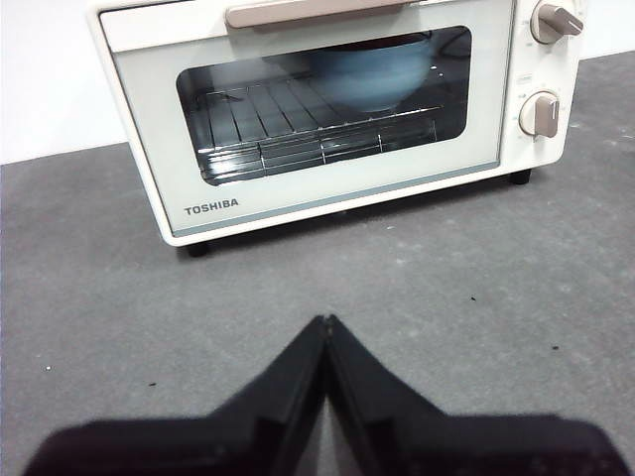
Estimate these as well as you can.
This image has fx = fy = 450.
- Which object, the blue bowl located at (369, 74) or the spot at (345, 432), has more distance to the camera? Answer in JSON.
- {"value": "blue bowl located at (369, 74)"}
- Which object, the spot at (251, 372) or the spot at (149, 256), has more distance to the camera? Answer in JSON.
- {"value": "spot at (149, 256)"}
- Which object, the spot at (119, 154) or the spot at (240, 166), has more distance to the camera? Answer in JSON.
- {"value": "spot at (119, 154)"}
